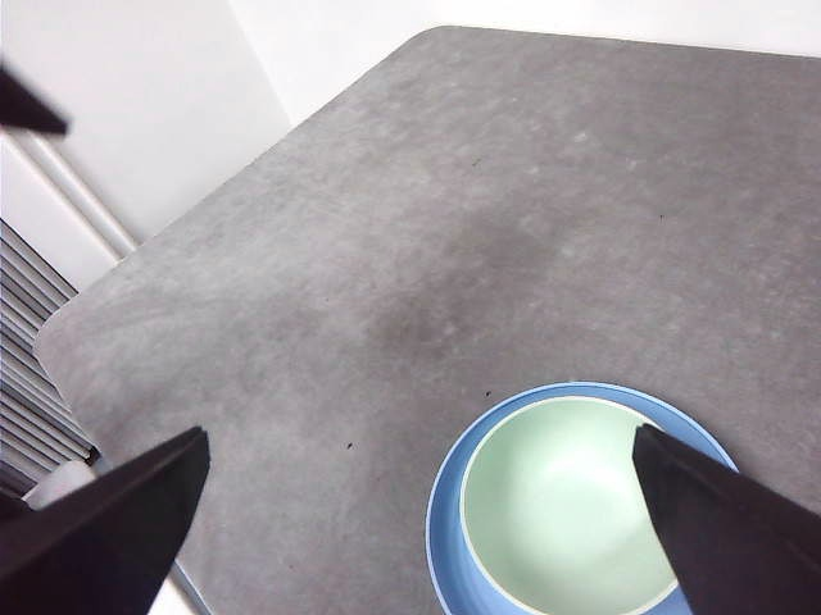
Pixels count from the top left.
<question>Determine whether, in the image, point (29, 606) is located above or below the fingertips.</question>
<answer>below</answer>
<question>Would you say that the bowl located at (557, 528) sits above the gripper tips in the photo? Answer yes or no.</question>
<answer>no</answer>
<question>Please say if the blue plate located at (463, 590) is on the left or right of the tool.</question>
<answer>right</answer>
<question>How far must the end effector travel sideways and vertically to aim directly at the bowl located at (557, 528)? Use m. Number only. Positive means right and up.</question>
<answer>(0.090, -0.205)</answer>
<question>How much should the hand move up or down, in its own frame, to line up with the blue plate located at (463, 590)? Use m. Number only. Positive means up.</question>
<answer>-0.230</answer>
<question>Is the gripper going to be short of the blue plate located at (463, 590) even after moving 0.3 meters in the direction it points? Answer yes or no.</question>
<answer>no</answer>
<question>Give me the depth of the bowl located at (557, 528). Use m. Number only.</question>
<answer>0.385</answer>
